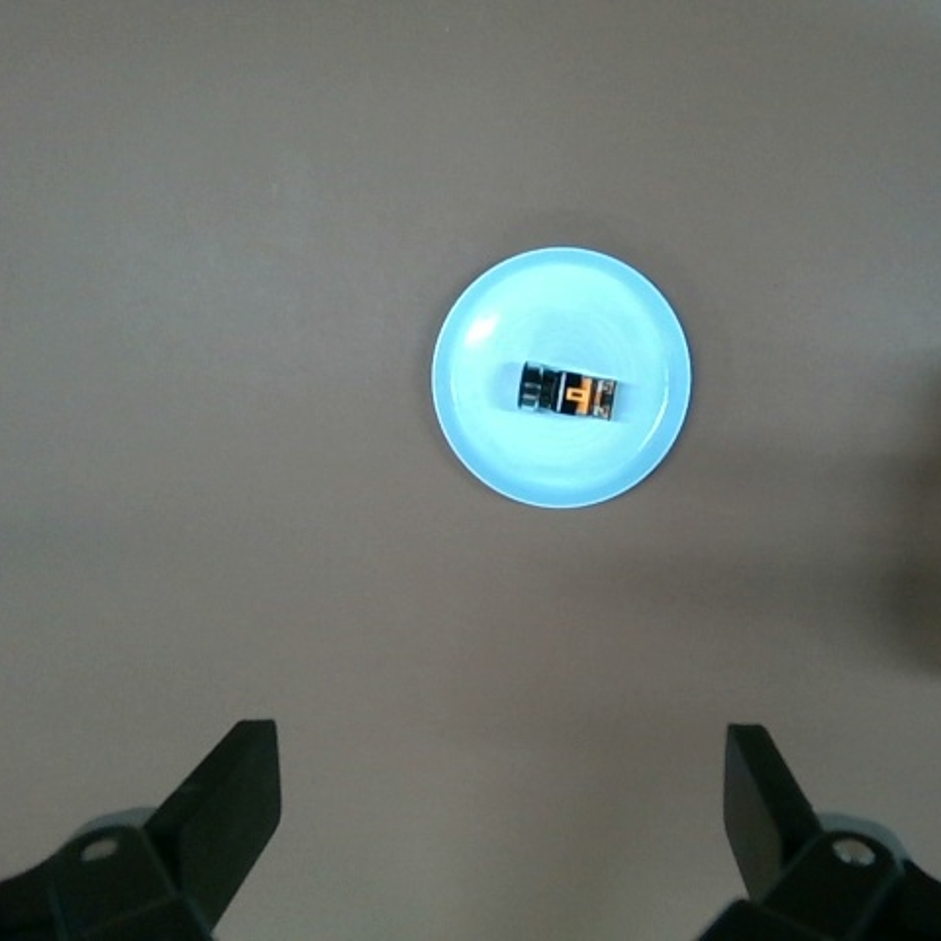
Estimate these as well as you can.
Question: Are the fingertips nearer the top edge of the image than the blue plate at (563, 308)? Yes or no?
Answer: No.

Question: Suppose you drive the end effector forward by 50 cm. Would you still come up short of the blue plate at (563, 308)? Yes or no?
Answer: No.

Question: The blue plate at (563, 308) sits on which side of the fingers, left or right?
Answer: right

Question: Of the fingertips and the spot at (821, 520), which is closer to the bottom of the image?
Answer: The fingertips.

